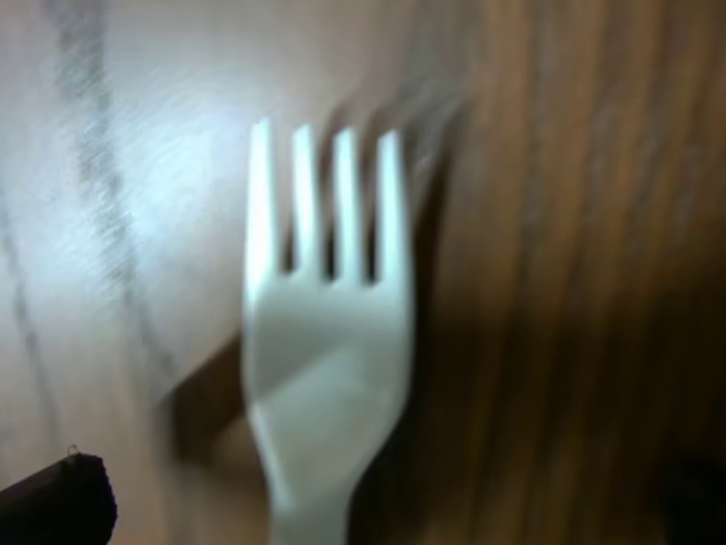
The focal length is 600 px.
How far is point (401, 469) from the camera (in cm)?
10.3
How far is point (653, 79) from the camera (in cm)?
7.9
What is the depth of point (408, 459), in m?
0.10
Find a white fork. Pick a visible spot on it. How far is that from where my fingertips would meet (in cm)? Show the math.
Where the fingertips would meet: pixel (375, 489), depth ≈ 9.5 cm
White fork: pixel (326, 324), depth ≈ 9.4 cm
Ahead = object depth − fingertip depth = 9.4 − 9.5 = -0.1 cm
Right of the fingertips ≈ -0.8 cm
Down from the fingertips ≈ -2.7 cm
Distance = √(ahead² + right² + down²) = √((-0.1)² + (-0.8)² + (-2.7)²) = 2.8 cm
